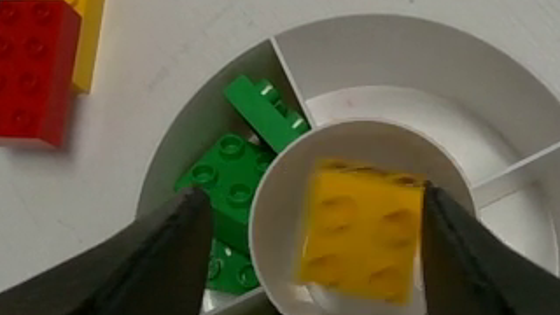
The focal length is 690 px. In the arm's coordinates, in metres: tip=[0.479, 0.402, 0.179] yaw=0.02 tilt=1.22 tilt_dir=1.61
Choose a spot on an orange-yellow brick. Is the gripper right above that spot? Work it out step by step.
Orange-yellow brick: at (364, 209)
Where the gripper would land: (326, 228)
Error right in the picture ≈ 0.009 m
Error up in the picture ≈ 0.005 m
Picture right, in the arm's axes = (cos(yaw), sin(yaw)) = (cos(0.02), sin(0.02)) = (1.000, 0.020)
Picture up, in the arm's axes = (-sin(yaw), cos(yaw)) = (-0.020, 1.000)
Move = error right × picture right + error up × picture up = 0.009 × (1.000, 0.020) + 0.005 × (-0.020, 1.000) = (0.009, 0.005) m
New position = tip + move = (0.479, 0.402) + (0.009, 0.005) = (0.488, 0.407) m
Distance to move = √(0.009² + 0.005²) = 0.010 m
Lined up (within 0.02 m)? 0.010 < 0.02, so yes
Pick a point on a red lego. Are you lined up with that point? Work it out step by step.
Red lego: at (21, 109)
Where the gripper would land: (326, 228)
Error right in the picture ≈ -0.137 m
Error up in the picture ≈ 0.067 m
Picture right, in the arm's axes = (cos(yaw), sin(yaw)) = (cos(0.02), sin(0.02)) = (1.000, 0.020)
Picture up, in the arm's axes = (-sin(yaw), cos(yaw)) = (-0.020, 1.000)
Move = error right × picture right + error up × picture up = -0.137 × (1.000, 0.020) + 0.067 × (-0.020, 1.000) = (-0.138, 0.064) m
New position = tip + move = (0.479, 0.402) + (-0.138, 0.064) = (0.341, 0.466) m
Distance to move = √((-0.138)² + 0.064²) = 0.152 m
Lined up (within 0.02 m)? 0.152 ≥ 0.02, so no
